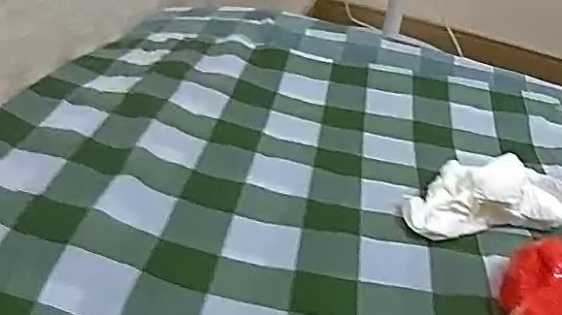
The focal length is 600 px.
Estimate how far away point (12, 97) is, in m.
0.30
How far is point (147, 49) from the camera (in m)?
0.41
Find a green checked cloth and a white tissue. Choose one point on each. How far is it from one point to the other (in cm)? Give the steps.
Green checked cloth: at (203, 184), depth ≈ 29.1 cm
White tissue: at (500, 193), depth ≈ 30.5 cm
Difference in the image plane ≈ 15.1 cm
Depth difference = 30.5 - 29.1 = 1.4 cm
Total distance = √(difference in the image plane² + depth difference²) = √(15.1² + 1.4²) = 15.2 cm
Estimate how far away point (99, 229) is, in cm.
23.7
